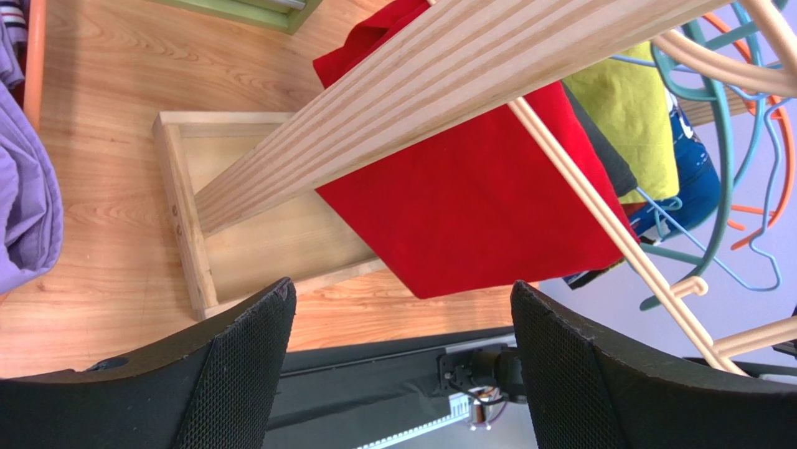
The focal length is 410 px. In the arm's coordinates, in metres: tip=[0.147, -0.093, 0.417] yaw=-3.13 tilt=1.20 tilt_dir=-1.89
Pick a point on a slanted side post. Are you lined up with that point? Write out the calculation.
Slanted side post: pixel (421, 103)
Spot straight below the gripper: (170, 299)
Error right in the image: about 0.019 m
Error up in the image: about 0.082 m
Image right, in the arm's axes = (cos(yaw), sin(yaw)) = (cos(-3.13), sin(-3.13)) = (-1.000, -0.012)
Image up, in the arm's axes = (-sin(yaw), cos(yaw)) = (0.012, -1.000)
Move = error right * image right + error up * image up = 0.019 * (-1.000, -0.012) + 0.082 * (0.012, -1.000) = (-0.018, -0.082) m
New position = tip + move = (0.147, -0.093) + (-0.018, -0.082) = (0.129, -0.175) m
Length of the move = sqrt((-0.018)^2 + (-0.082)^2) = 0.084 m
Lined up (within 0.02 m)? 0.084 >= 0.02, so no
